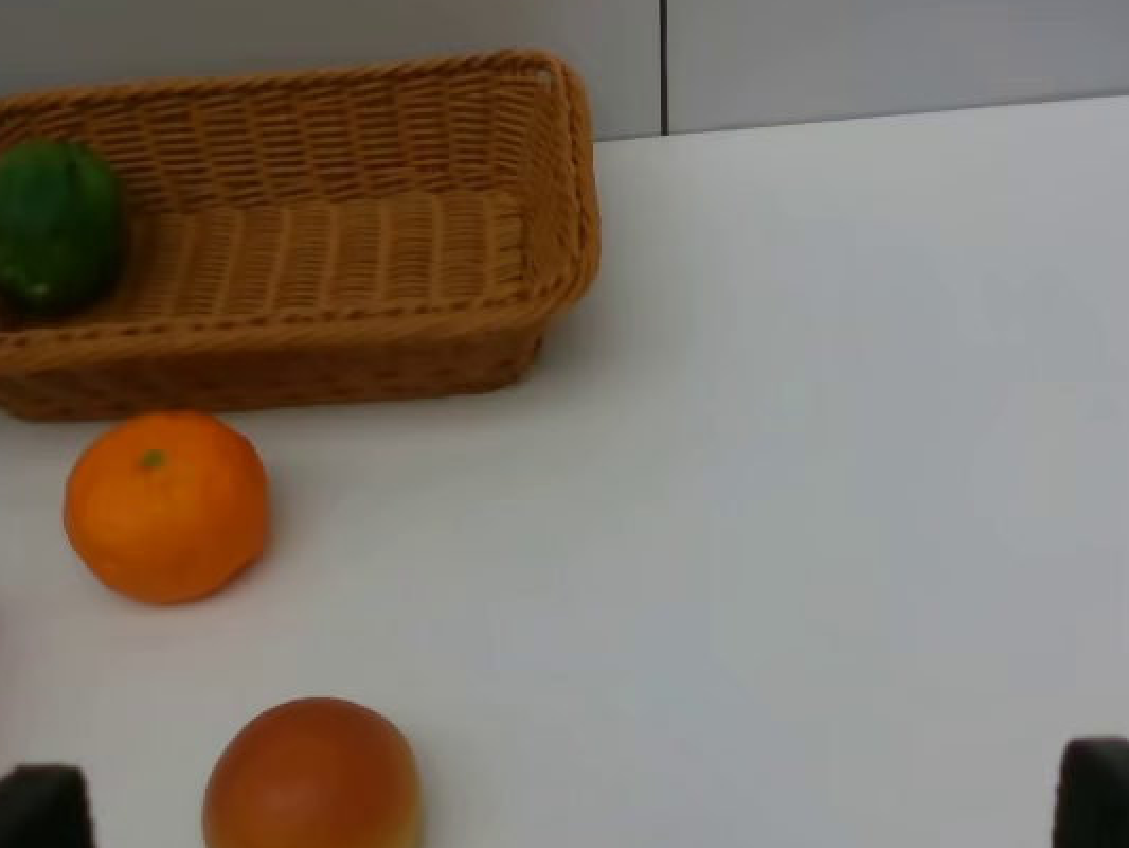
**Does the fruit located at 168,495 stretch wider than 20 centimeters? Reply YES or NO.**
NO

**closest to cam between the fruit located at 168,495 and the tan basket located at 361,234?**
the fruit

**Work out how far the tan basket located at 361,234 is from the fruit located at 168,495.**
7.6 inches

